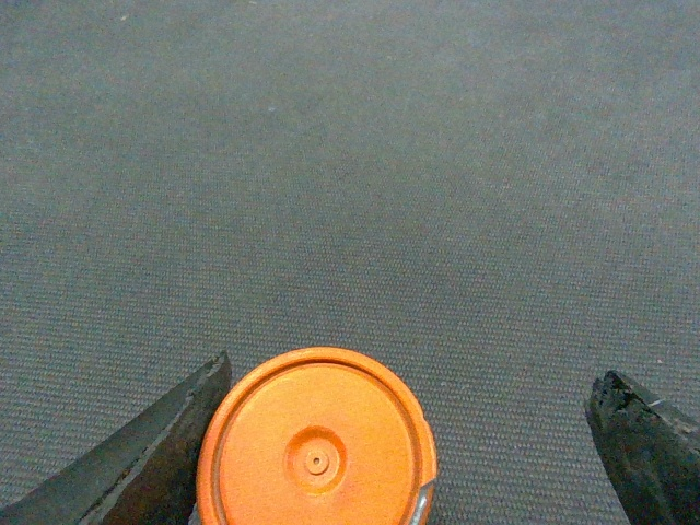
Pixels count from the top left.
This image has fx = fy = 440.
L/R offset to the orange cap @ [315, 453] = 0.7 in to the left
